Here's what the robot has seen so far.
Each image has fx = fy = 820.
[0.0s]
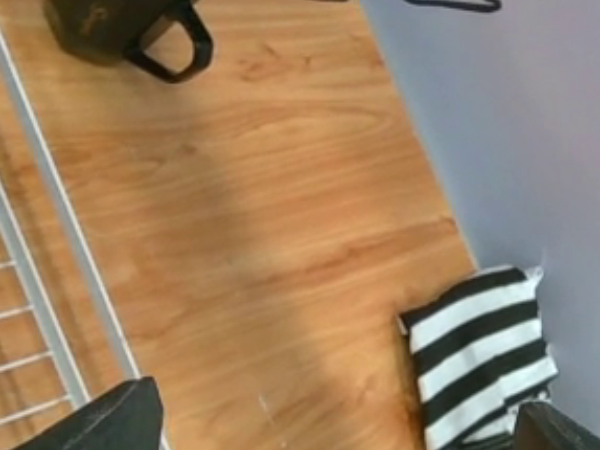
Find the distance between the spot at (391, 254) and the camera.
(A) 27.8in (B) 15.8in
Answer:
A
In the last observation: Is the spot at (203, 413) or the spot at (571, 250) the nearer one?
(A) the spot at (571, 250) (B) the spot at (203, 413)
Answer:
B
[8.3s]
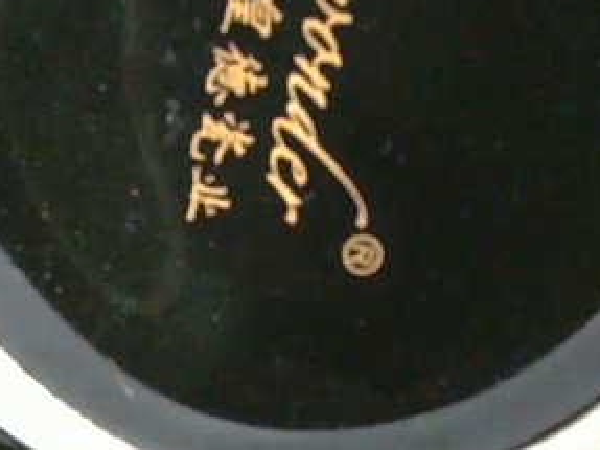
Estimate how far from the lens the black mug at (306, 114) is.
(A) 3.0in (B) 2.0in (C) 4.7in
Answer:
A
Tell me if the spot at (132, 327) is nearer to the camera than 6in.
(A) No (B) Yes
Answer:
B
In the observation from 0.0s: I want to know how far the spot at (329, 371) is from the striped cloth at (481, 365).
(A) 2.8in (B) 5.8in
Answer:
B
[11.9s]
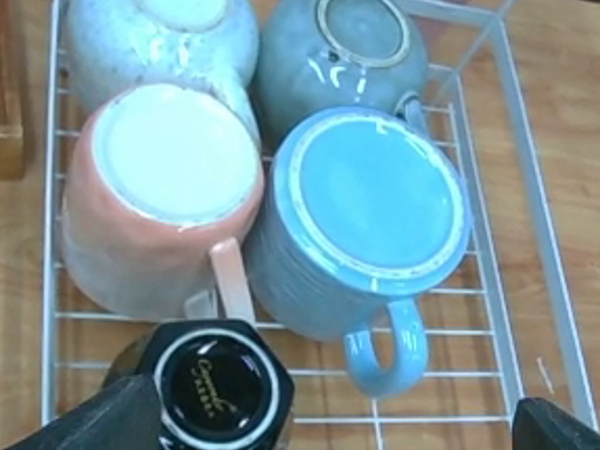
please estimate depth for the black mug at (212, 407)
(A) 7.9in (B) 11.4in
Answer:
B
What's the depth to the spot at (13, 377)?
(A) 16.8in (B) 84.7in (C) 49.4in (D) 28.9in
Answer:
A
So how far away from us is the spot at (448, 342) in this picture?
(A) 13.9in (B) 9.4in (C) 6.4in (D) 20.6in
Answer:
D
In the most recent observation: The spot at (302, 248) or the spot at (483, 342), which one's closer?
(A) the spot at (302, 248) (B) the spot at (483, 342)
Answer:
A
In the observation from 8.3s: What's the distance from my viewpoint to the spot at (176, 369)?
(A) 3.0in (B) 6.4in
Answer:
A
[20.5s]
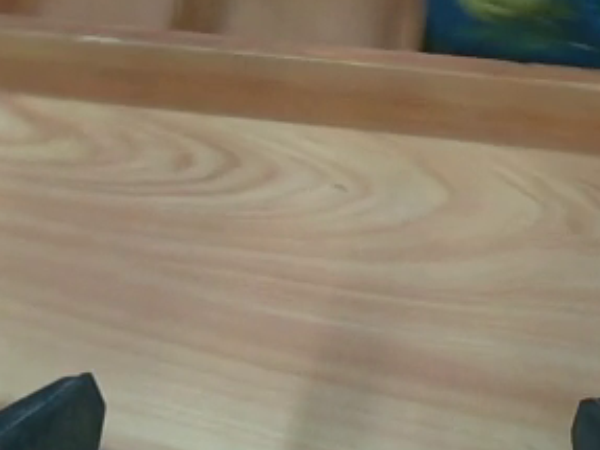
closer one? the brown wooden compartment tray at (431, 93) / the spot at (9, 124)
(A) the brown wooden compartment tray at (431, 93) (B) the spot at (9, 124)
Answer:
A
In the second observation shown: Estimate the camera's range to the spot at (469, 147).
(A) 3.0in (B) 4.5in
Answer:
A
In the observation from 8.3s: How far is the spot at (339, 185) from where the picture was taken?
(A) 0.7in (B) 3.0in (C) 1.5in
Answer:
B
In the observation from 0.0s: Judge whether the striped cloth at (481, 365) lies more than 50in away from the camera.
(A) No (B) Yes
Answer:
A
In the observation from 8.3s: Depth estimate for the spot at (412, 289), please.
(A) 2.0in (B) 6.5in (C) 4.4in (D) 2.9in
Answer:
D
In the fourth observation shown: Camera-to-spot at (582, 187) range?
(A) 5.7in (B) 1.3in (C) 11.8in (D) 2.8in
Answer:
C
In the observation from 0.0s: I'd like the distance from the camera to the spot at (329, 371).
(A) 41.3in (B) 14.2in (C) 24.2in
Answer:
C
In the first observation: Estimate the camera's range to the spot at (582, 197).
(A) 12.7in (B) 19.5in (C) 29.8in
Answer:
C
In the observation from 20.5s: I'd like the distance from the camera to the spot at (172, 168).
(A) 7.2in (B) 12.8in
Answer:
B
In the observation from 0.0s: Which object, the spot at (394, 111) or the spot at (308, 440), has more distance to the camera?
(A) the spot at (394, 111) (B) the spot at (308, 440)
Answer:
A
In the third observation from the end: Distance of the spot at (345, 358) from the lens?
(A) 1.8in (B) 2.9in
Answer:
B
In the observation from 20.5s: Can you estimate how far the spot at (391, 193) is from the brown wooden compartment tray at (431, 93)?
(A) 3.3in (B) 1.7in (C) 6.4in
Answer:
B
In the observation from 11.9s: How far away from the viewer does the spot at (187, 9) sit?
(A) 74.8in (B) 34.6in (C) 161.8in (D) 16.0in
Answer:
D
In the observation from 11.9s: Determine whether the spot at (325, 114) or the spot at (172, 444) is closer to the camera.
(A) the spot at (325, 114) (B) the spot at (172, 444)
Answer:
B
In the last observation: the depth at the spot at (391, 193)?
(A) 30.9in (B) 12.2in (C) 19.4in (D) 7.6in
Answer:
B
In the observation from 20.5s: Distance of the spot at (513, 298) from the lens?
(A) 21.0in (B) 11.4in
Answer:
B
